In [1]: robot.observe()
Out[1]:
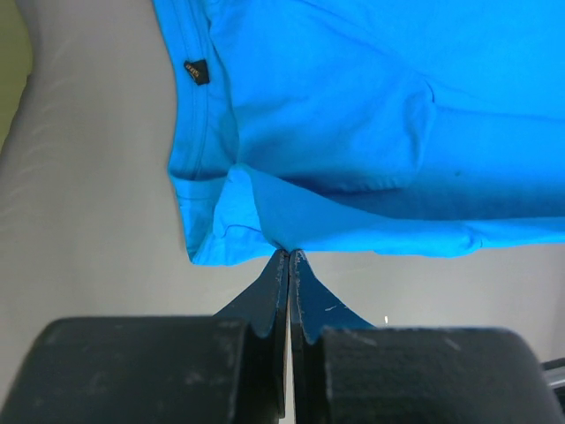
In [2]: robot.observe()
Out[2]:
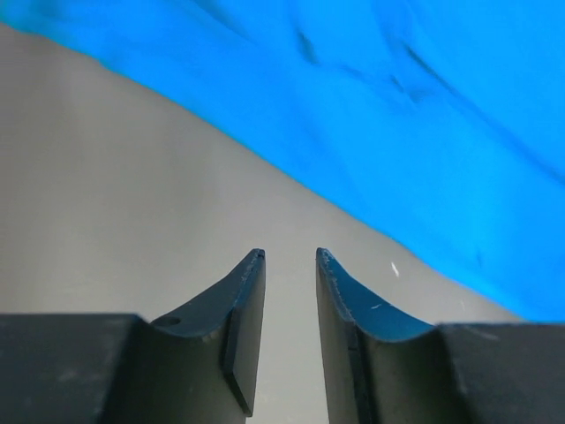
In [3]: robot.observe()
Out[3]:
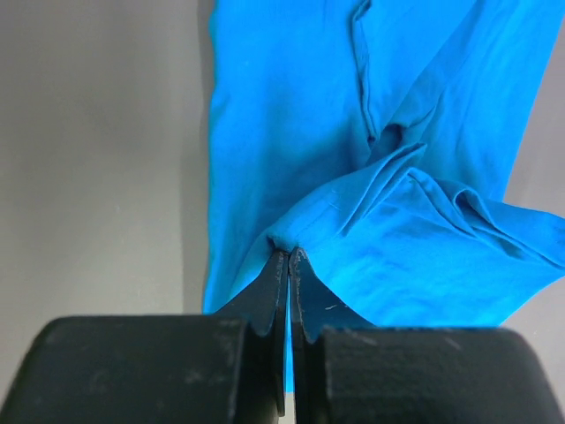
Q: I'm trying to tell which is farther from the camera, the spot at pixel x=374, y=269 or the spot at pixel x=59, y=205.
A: the spot at pixel x=374, y=269
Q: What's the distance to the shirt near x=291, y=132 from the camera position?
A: about 190 mm
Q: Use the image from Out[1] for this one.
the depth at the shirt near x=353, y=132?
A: about 286 mm
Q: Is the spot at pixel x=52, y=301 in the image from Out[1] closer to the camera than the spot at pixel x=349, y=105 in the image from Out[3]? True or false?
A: false
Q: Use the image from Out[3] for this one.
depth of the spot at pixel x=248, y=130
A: about 184 mm
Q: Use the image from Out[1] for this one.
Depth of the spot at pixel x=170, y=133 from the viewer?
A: about 264 mm
